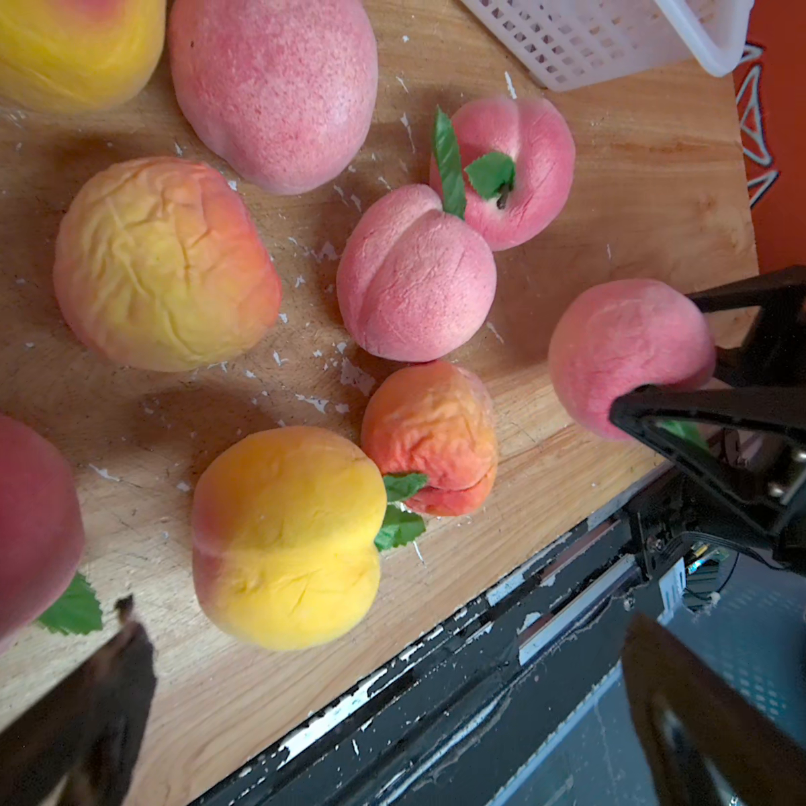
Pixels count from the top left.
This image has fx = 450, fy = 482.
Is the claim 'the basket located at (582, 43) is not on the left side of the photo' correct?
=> Yes
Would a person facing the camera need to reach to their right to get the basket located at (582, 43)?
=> No
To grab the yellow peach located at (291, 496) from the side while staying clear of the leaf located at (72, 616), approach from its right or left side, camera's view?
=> Right
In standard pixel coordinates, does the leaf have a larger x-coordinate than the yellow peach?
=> No
